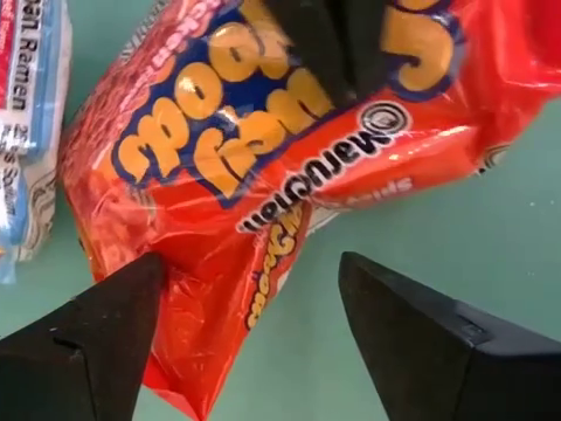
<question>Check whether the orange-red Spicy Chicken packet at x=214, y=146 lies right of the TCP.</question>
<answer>No</answer>
